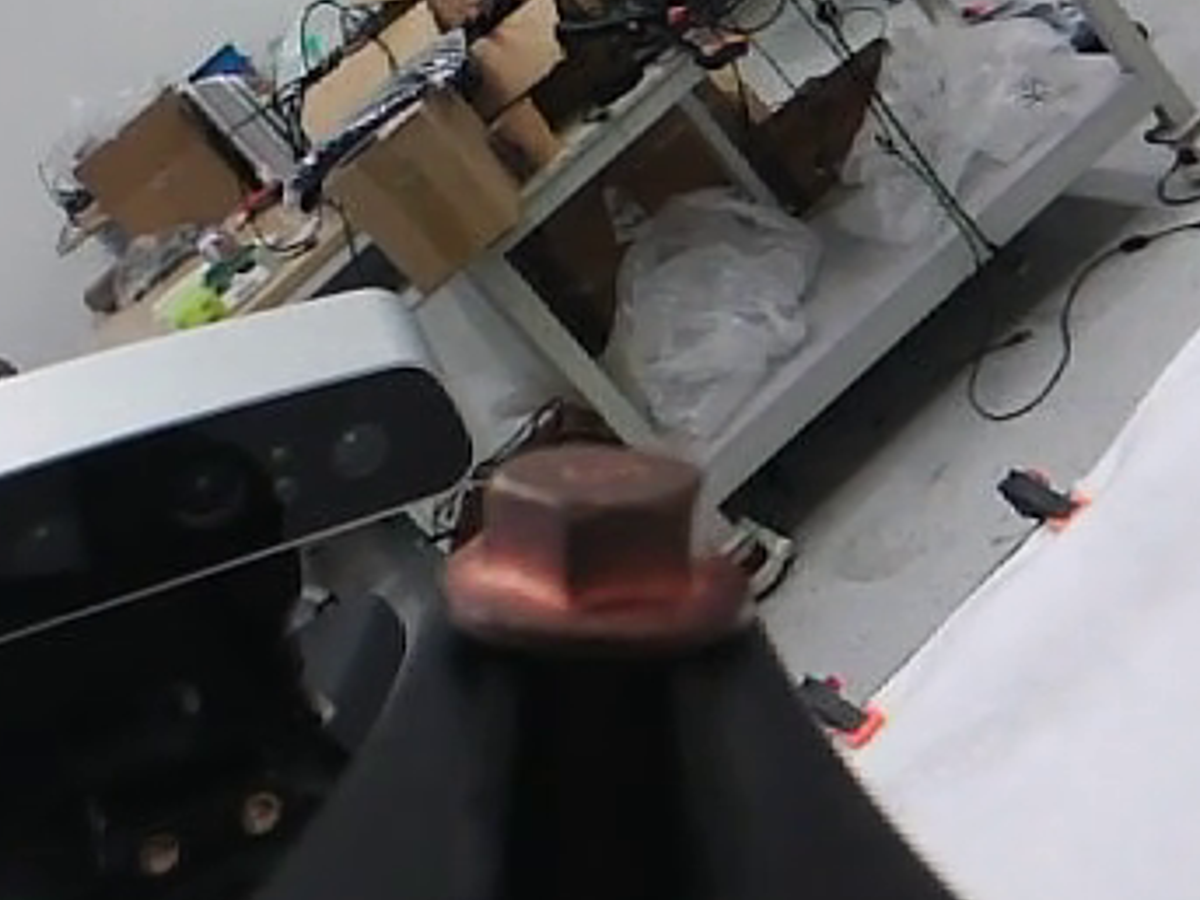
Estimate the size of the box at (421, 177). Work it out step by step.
Actual size ≈ 20.5 cm
Endpoints: (381, 131), (481, 248)
Size in pixels = √((481 - 381)² + (248 - 131)²) = 154 px
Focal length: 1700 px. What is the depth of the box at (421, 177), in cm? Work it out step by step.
Distance = focal length · actual size / size in pixels = 1700 · 20.5 / 154 = 226.3 cm
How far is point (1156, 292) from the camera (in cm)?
234.6
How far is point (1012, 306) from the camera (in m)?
2.574
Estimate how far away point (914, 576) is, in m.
2.222
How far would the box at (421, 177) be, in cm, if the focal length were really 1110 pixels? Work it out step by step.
Distance = focal length · actual size / size in pixels = 1110 · 20.5 / 154 = 147.8 cm
